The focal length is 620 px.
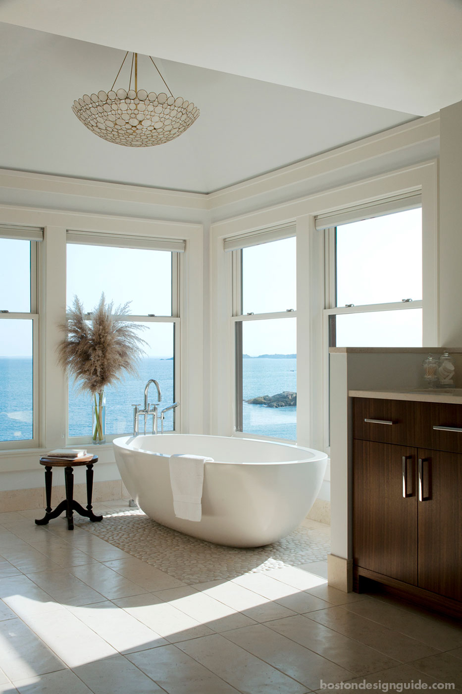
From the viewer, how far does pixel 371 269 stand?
4.26 metres

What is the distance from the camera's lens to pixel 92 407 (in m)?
5.30

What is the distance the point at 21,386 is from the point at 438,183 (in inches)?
138

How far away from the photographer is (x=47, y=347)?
5.09 m

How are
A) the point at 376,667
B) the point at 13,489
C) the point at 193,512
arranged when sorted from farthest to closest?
1. the point at 13,489
2. the point at 193,512
3. the point at 376,667

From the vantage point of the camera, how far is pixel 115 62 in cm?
443

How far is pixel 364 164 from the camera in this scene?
4.23 meters

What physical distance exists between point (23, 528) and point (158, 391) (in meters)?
1.47

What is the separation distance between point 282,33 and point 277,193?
8.18ft

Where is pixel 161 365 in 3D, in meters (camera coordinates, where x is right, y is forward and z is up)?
(-0.64, 5.73, -0.17)

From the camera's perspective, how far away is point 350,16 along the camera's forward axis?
8.09 ft

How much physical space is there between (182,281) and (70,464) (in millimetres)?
2065

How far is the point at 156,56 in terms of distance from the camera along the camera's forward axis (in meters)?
2.68

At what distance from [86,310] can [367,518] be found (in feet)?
10.5

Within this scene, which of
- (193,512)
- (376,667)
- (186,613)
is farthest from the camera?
(193,512)

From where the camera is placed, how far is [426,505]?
2766mm

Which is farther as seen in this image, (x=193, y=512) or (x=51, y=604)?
(x=193, y=512)

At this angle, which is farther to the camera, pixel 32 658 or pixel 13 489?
pixel 13 489

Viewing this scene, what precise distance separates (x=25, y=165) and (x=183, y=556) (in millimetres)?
3292

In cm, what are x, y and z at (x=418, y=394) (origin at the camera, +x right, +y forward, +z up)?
(84, 280, -21)

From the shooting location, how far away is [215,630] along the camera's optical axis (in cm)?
266

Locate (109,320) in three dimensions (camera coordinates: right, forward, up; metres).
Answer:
(-0.99, 5.11, 0.21)

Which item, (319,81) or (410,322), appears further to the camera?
(410,322)
